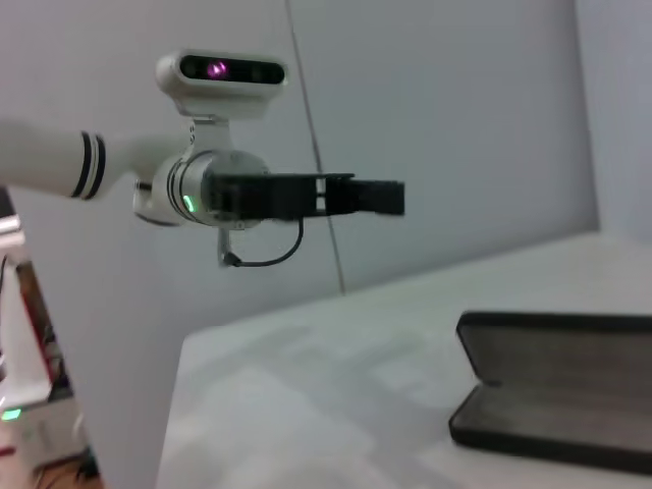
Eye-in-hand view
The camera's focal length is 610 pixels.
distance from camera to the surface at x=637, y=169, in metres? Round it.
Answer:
roughly 0.73 metres
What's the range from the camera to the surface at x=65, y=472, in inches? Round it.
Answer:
roughly 92 inches
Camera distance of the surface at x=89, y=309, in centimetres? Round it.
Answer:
roughly 80 centimetres
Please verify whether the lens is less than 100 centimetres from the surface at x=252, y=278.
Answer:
yes
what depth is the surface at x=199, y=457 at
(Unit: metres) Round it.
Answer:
roughly 0.47 metres
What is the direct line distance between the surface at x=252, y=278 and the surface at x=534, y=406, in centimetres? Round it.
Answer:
roughly 45 centimetres
